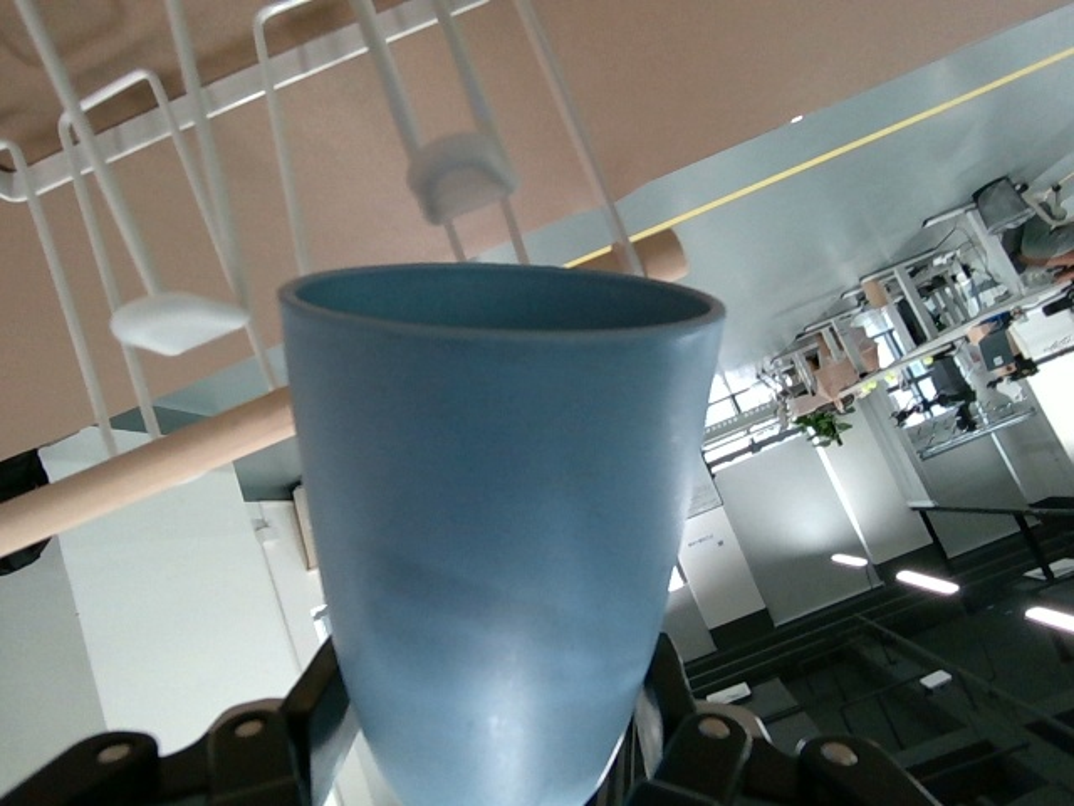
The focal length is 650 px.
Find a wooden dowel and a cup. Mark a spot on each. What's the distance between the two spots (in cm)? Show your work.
Wooden dowel: at (151, 469), depth ≈ 18.1 cm
Cup: at (497, 539), depth ≈ 9.9 cm
Difference in the image plane ≈ 10.3 cm
Depth difference = 18.1 − 9.9 = 8.2 cm
Total distance = √(difference in the image plane² + depth difference²) = √(10.3² + 8.2²) = 13.2 cm
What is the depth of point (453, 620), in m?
0.11
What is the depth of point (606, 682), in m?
0.12
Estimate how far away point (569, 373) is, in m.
0.09
